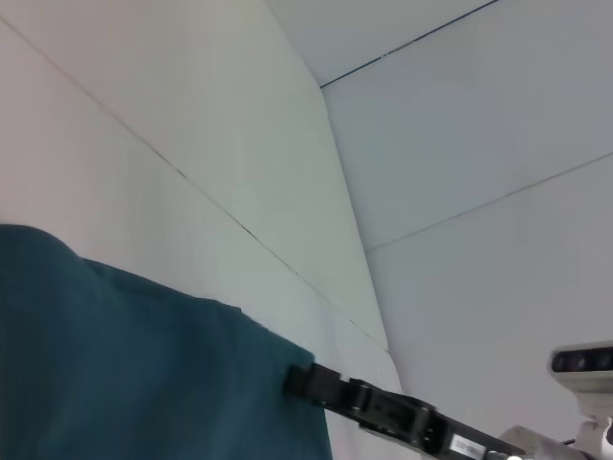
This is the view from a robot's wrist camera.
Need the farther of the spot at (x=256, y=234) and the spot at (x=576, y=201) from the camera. It's the spot at (x=576, y=201).
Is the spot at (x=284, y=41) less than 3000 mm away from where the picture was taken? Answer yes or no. Yes
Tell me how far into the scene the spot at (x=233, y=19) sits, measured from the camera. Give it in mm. 826 mm or so.
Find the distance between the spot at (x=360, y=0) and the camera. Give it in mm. Close to 1079 mm.
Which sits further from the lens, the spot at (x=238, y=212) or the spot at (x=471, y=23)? The spot at (x=471, y=23), it's more distant.
